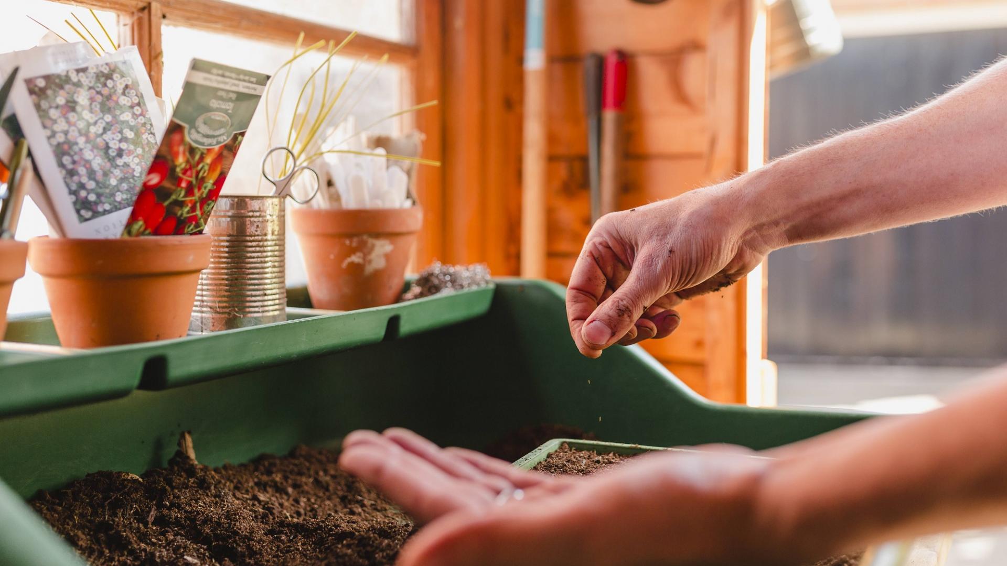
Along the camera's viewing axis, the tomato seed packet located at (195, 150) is 83.8 cm out.
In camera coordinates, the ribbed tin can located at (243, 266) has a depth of 94.9 cm.
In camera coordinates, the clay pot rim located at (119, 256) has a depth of 79.0 cm.
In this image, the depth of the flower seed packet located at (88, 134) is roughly 79.7 cm.
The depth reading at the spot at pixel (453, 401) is 131.7 cm.
